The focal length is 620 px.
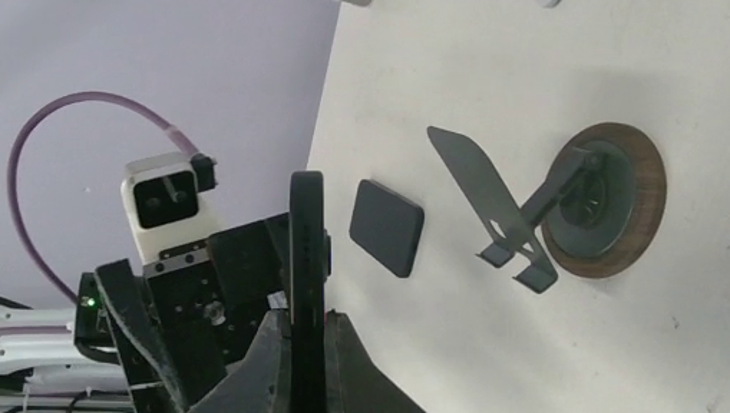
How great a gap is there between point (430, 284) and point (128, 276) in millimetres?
276

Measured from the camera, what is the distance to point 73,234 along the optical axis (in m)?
0.92

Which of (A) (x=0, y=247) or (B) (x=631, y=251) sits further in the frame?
(A) (x=0, y=247)

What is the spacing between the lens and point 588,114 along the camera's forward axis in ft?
1.34

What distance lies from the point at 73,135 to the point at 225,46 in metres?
0.26

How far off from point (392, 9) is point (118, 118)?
1.462ft

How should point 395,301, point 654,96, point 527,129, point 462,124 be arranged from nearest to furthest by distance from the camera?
point 654,96 → point 527,129 → point 462,124 → point 395,301

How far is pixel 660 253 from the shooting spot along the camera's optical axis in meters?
0.34

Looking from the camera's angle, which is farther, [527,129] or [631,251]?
[527,129]

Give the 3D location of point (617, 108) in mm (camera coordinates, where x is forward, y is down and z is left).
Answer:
(387, -59, -151)

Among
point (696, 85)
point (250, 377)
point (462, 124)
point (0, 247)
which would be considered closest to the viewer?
point (250, 377)

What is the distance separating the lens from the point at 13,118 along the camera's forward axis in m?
0.85

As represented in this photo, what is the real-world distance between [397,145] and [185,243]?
0.990 feet

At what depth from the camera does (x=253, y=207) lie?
3.315 ft

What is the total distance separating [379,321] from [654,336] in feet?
1.09

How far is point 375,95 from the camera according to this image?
728 millimetres

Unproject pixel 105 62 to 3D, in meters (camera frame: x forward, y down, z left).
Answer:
(0.874, -0.207, 0.375)

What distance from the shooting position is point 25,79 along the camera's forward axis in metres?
0.84

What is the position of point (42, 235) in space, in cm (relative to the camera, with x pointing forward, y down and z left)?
(89.9, 4.4, 48.9)

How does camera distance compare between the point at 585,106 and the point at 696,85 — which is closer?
the point at 696,85

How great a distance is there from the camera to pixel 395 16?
0.71 m

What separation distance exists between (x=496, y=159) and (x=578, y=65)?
0.10 metres

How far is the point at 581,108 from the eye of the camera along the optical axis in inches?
16.31
